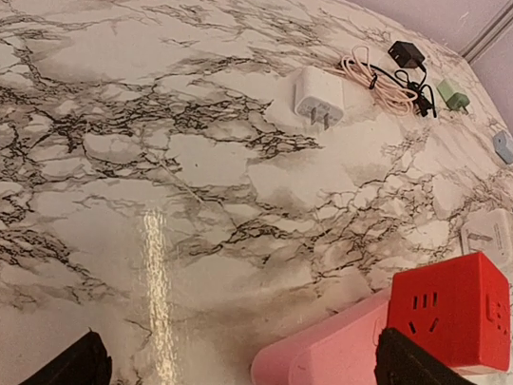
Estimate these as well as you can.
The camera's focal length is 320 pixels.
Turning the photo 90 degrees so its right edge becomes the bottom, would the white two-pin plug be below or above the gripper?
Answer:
below
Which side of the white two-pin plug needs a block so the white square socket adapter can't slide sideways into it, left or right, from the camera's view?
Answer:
right
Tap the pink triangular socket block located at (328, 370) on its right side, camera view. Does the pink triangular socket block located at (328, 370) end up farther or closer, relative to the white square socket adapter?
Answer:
farther
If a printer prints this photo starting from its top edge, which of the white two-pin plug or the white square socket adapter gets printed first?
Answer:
the white two-pin plug
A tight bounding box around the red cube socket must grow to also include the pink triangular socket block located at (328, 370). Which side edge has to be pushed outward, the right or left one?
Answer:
left
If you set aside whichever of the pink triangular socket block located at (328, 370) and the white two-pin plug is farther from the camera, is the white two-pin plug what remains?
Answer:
no
